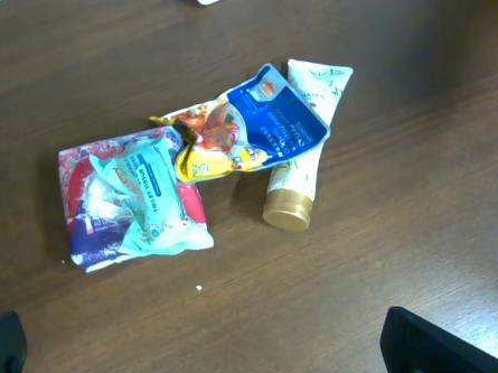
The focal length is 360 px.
<question>How far do I need to slide sideways to line up with the crinkled plastic packet located at column 251, row 129?</question>
<answer>right by 5.0 centimeters</answer>
<question>how far is the crinkled plastic packet located at column 251, row 129 in front of gripper along the direction its pointing</question>
<answer>32.1 centimeters</answer>
